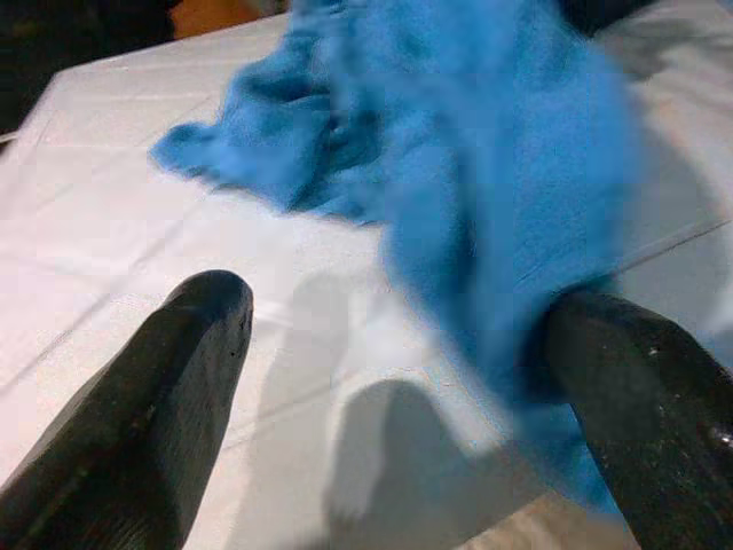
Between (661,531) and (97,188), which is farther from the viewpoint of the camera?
(97,188)

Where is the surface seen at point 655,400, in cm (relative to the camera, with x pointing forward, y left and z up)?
(6.5, -4.0, -1.8)

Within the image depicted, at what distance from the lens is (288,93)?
245 mm

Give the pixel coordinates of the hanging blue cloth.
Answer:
[505,229]

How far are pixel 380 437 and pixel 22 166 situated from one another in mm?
395

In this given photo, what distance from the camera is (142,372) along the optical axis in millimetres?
63

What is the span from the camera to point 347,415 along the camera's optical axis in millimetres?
135

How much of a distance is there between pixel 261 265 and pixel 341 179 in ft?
0.185

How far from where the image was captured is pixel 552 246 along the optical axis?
0.106 metres

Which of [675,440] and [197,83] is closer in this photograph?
[675,440]

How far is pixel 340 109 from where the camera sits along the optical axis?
0.735ft

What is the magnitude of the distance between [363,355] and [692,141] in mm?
197

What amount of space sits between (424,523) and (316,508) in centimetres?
2.7

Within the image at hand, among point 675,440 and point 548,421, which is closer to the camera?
point 675,440

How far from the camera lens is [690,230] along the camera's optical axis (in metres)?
0.172

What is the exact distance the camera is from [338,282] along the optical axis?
0.590 feet

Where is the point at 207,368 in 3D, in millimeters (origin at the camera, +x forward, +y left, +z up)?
(75, 26, -15)

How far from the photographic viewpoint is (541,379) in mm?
105
